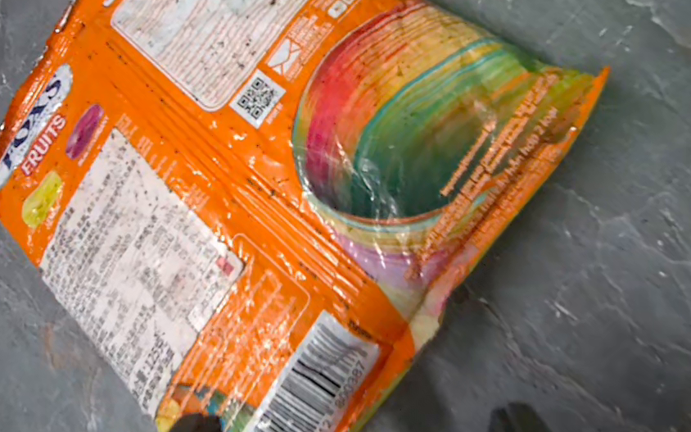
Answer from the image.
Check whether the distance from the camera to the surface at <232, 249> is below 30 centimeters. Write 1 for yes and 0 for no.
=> 1
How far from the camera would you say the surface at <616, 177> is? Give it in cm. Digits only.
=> 13.3
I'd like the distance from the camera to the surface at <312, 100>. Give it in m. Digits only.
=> 0.137
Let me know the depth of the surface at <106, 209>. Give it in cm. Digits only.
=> 15.5
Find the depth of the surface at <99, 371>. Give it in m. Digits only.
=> 0.176
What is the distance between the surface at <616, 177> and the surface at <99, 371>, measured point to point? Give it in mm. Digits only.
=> 157
